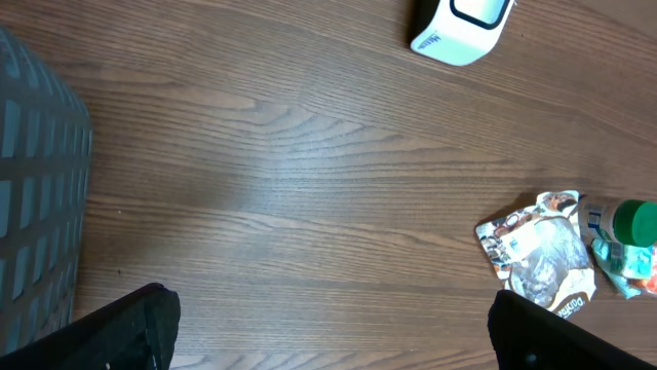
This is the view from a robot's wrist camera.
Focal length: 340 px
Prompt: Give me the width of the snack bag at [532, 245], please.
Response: 11.9 centimeters

